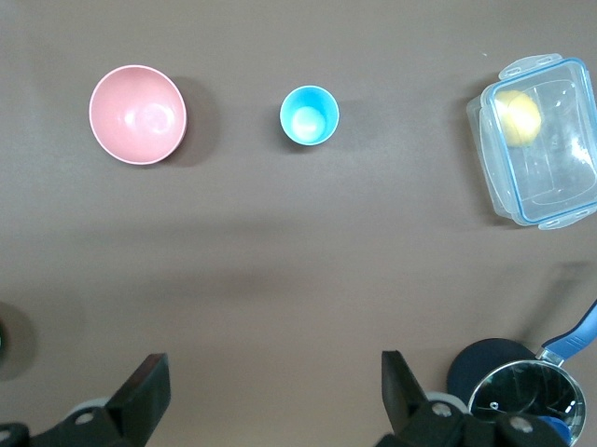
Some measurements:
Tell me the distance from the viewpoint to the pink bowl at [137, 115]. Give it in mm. 536 mm.
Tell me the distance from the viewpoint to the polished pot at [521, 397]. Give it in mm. 559 mm.
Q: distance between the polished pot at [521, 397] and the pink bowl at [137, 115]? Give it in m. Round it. 0.73 m.
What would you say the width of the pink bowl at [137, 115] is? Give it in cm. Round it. 14 cm.
